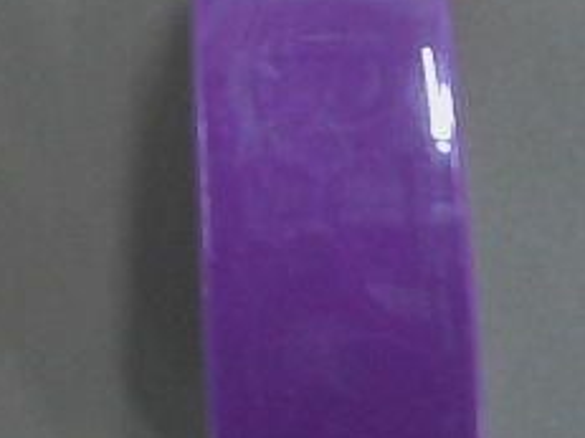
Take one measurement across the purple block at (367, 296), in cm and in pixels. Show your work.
Physical size ≈ 3.4 cm
Edges: (206, 304), (472, 292)
Size in the image = sqrt((472 - 206)^2 + (304 - 292)^2) = 266 px
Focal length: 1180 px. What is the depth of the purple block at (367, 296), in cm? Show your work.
Depth = focal length * physical size / size in the image = 1180 * 3.4 / 266 = 15.1 cm
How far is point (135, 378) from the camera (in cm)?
18.4
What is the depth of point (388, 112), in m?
0.151
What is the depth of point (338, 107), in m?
0.151
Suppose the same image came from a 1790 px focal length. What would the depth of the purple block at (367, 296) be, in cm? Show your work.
Depth = focal length * physical size / size in the image = 1790 * 3.4 / 266 = 22.9 cm
